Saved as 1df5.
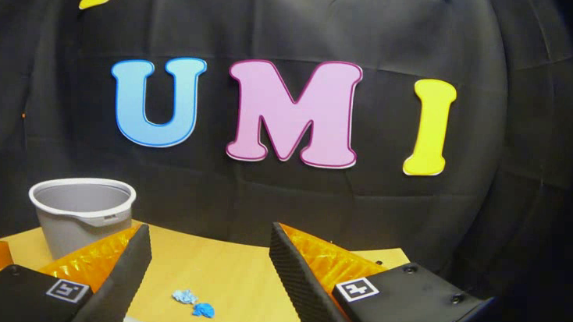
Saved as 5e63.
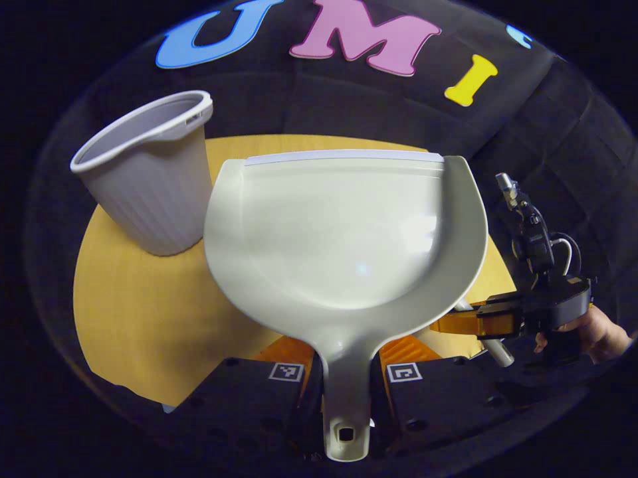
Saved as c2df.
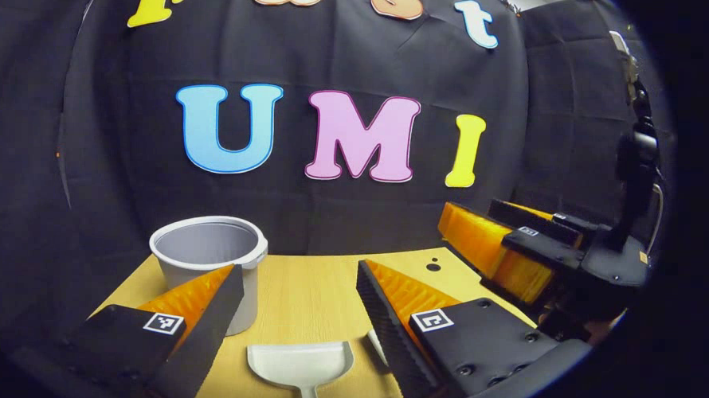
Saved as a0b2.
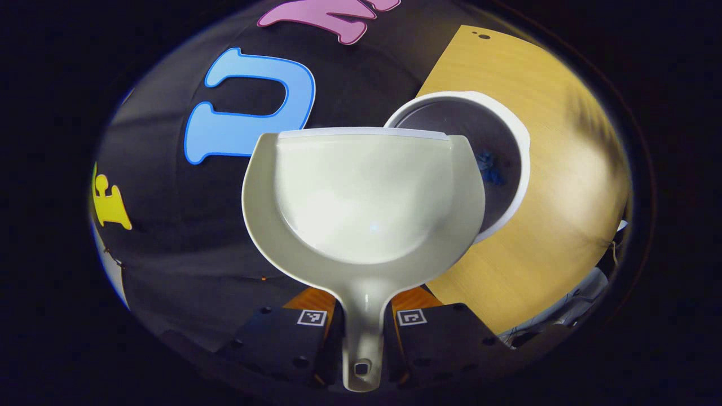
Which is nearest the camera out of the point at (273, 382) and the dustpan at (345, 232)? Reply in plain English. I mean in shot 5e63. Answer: The point at (273, 382) is nearer.
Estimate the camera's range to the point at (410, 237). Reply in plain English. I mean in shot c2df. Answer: The depth is 69.1 cm.
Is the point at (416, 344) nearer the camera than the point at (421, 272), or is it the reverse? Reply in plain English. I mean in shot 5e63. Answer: It looks like the point at (416, 344) is nearer.
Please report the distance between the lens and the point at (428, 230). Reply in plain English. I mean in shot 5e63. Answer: Close to 14.0 cm.
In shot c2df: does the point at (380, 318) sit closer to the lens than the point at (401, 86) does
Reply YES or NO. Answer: YES
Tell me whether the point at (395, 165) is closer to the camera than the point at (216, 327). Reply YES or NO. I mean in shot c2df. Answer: NO
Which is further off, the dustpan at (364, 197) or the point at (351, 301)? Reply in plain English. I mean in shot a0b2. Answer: The dustpan at (364, 197) is farther.
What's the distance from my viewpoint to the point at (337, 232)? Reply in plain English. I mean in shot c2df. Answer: Roughly 62.8 cm from the viewpoint.
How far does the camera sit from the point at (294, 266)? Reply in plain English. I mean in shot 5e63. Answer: About 14.5 cm from the camera.
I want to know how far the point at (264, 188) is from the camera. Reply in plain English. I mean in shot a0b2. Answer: Its depth is about 13.6 cm.
